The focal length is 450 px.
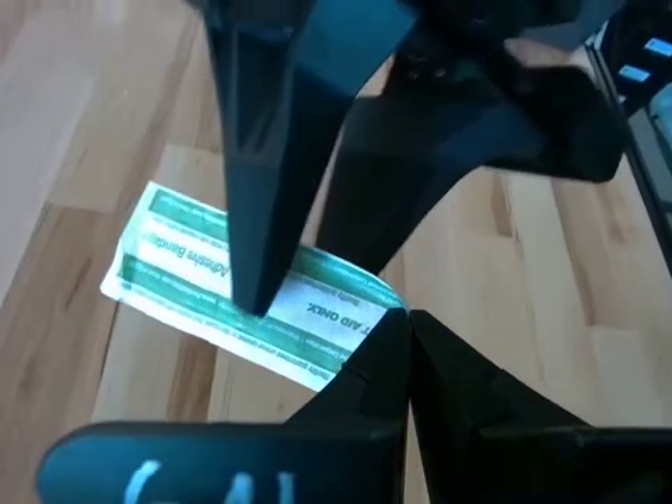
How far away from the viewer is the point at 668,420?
0.851ft

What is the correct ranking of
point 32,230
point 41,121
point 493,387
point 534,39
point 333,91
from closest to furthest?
point 493,387, point 333,91, point 32,230, point 41,121, point 534,39

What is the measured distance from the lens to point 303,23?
8.6 centimetres

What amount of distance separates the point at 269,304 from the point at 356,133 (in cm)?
6.2

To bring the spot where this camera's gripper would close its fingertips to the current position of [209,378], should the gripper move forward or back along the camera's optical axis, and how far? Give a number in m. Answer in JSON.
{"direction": "forward", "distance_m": 0.098}

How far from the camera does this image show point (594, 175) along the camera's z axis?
147mm

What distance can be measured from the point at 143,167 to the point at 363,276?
18.3 cm

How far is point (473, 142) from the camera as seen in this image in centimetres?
11.9

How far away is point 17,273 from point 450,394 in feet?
0.687

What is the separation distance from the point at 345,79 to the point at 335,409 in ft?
0.213

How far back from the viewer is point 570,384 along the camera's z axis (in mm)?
254

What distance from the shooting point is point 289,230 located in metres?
0.104

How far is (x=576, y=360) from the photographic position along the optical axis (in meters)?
0.263

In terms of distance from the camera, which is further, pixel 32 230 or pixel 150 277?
pixel 32 230

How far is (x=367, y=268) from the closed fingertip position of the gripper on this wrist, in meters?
0.024

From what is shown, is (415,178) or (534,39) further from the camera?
(534,39)

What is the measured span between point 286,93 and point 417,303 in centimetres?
18.1

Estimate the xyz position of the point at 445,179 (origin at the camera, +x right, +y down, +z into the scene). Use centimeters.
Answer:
(3.0, -2.0, 12.3)

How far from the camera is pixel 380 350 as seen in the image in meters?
0.081

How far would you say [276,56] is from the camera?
0.339ft

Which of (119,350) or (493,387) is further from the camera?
(119,350)

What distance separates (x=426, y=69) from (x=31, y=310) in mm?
188

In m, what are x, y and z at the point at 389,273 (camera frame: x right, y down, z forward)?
(0.031, 0.012, 0.259)

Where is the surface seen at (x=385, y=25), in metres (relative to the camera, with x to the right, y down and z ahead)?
(0.010, -0.043, 0.087)

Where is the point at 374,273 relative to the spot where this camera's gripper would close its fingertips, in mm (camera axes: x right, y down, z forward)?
(-8, -14, 16)

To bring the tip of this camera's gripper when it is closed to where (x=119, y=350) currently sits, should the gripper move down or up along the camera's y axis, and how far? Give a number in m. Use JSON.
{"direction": "down", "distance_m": 0.023}

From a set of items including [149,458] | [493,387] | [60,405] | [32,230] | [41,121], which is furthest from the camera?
[41,121]
